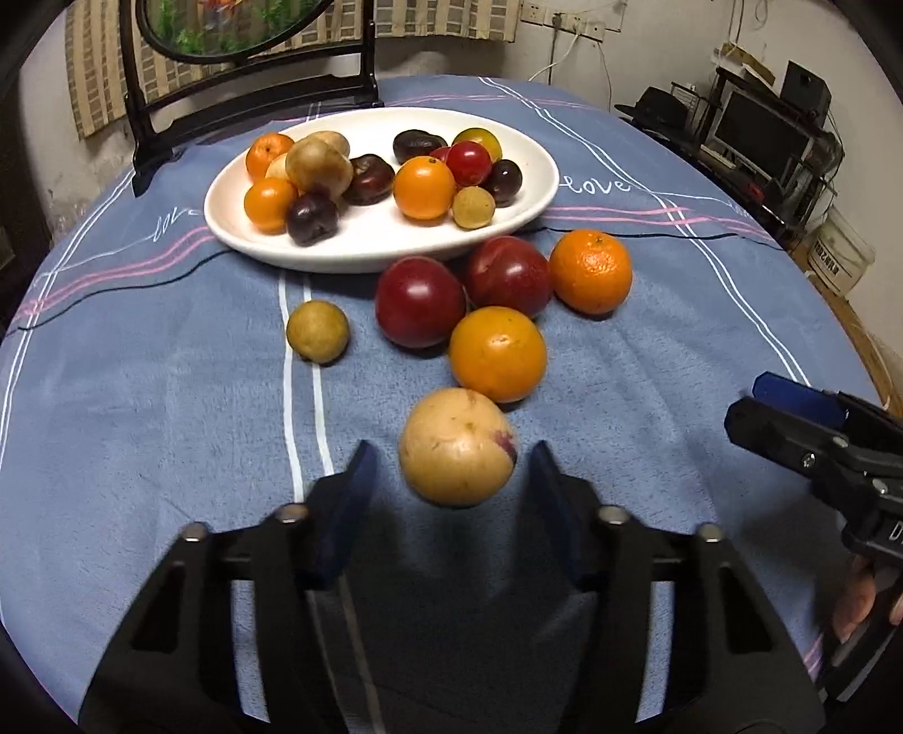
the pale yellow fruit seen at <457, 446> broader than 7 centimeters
nope
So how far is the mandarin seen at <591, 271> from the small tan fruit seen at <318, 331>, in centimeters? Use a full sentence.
Between the mandarin seen at <591, 271> and the small tan fruit seen at <318, 331>, the distance is 13 centimeters.
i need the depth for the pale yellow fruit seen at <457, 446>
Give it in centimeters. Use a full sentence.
The pale yellow fruit seen at <457, 446> lies at roughly 10 centimeters from the camera.
